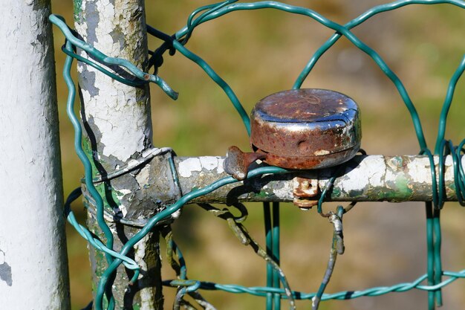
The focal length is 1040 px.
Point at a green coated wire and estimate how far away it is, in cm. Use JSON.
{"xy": [108, 59], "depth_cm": 50.4}
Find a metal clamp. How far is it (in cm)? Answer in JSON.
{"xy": [305, 190], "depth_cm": 53.2}
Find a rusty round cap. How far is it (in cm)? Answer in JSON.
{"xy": [305, 128], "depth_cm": 51.2}
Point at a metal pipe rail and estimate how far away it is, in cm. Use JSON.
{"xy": [275, 186], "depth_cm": 53.7}
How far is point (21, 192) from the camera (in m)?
0.526
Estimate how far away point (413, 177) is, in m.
0.539
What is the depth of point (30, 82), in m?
0.516
